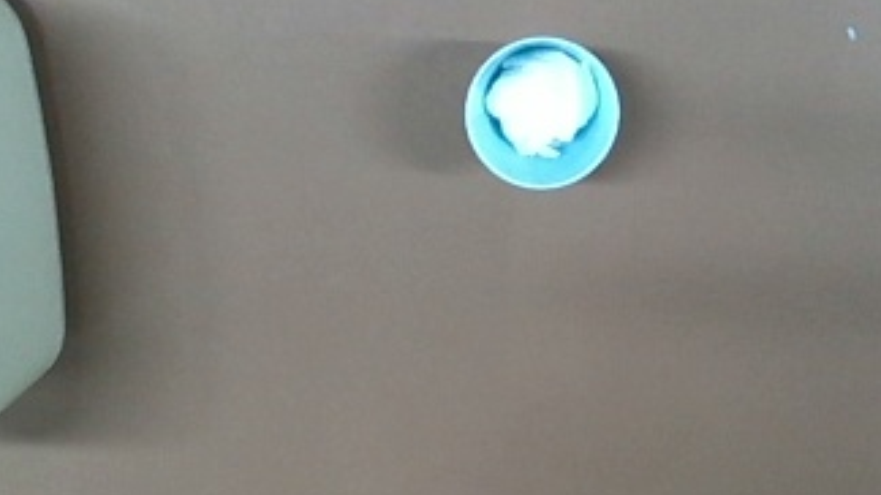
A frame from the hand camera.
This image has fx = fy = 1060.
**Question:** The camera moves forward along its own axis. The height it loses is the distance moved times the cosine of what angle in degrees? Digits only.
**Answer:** 15

